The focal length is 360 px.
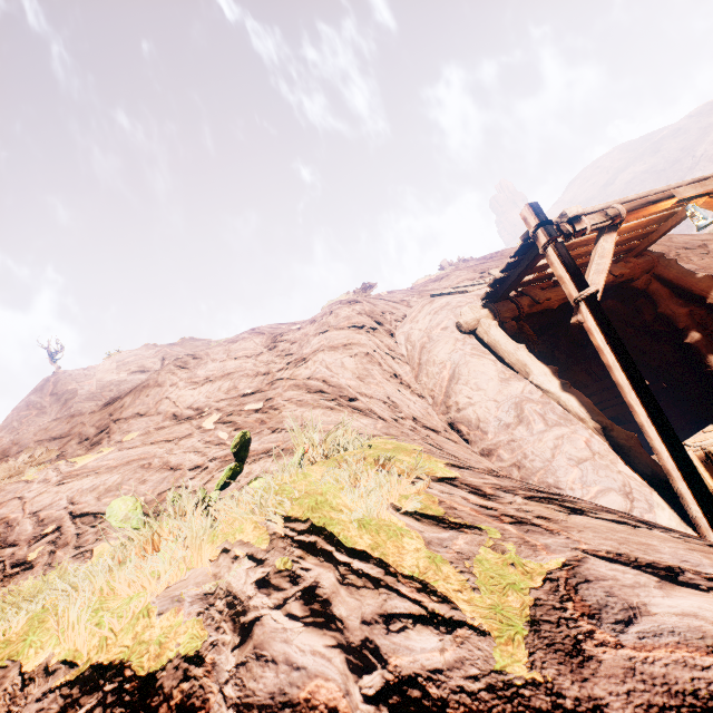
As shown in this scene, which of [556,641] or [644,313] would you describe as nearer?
[556,641]

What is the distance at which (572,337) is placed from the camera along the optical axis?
383 inches

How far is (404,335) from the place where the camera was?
25.6ft

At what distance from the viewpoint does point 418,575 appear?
1085 mm

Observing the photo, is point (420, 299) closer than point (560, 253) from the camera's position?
No

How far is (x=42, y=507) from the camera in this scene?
4.79 metres

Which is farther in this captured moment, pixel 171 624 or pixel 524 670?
pixel 171 624

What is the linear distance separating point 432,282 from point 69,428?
1132cm

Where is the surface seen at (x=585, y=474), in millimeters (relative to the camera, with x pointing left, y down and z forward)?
(-2940, 1509, 4578)

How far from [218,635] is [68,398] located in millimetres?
34756

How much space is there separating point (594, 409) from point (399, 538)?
5250mm

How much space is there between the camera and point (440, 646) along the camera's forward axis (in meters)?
0.87

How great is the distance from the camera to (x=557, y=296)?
7441mm

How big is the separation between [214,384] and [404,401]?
4790mm

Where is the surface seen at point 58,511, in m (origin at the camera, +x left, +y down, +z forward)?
(3.82, 1.99, 4.57)

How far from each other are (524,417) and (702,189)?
471 centimetres

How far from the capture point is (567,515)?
5.27ft

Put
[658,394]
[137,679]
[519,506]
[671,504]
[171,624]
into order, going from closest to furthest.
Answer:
[137,679] < [171,624] < [519,506] < [671,504] < [658,394]

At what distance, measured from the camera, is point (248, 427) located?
5.47 m

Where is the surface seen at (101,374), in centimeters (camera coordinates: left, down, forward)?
(2152, 155, 3014)

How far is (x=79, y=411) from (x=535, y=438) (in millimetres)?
12113

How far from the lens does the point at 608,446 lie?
4969mm

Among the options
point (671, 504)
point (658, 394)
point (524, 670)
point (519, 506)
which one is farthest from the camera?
point (658, 394)
